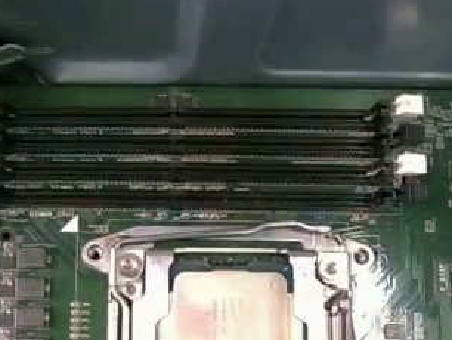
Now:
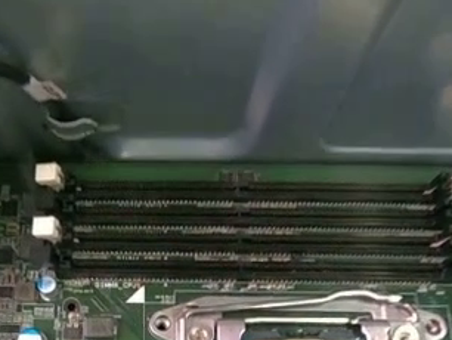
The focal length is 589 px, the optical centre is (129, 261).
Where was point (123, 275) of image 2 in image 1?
[57, 205]
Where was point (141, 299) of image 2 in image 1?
[74, 228]
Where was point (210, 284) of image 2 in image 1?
[143, 213]
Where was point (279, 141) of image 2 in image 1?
[217, 64]
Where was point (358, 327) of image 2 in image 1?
[286, 257]
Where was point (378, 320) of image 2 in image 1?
[307, 249]
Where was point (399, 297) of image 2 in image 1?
[329, 227]
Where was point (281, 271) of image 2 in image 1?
[214, 199]
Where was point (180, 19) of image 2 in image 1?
out of view
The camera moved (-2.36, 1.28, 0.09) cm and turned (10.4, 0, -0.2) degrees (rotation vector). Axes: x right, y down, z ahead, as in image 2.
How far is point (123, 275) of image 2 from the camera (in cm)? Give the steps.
In image 1: (57, 205)
Lens distortion: small
Without the rotation = (57, 205) rotated by (-10.4, 0, 0.2) degrees = (57, 312)
Disparity in x = 57 - 123 = -66 px
Pixels from centre = 57 - 129 = -72 px
Depth = (focal length * move right - pixels from centre * move ahead) / disparity = (589 * (-2.36) - (-72) * 0.09) / (-66) = (-1390.04 - (-6.48)) / (-66) = -1383.56 / (-66) = 21.0 cm
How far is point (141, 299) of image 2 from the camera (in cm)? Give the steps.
In image 1: (74, 228)
Lens distortion: small
Without the rotation = (74, 228) rotated by (-10.4, 0, 0.2) degrees = (74, 335)
Disparity in x = 74 - 141 = -67 px
Pixels from centre = 74 - 129 = -55 px
Depth = (focal length * move right - pixels from centre * move ahead) / disparity = (589 * (-2.36) - (-55) * 0.09) / (-67) = (-1390.04 - (-4.95)) / (-67) = -1385.09 / (-67) = 20.7 cm
